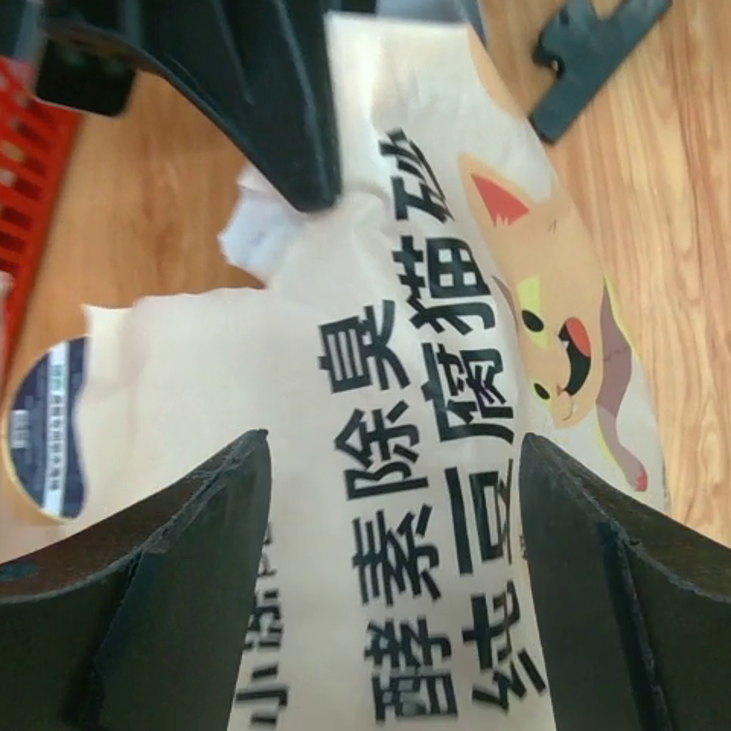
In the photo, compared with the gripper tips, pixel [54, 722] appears lower.
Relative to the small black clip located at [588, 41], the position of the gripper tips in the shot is lower.
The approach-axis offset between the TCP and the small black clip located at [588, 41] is 27cm.
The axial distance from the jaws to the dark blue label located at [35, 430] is 11cm.
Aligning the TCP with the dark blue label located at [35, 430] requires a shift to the left.
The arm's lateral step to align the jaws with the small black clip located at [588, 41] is 10cm right.
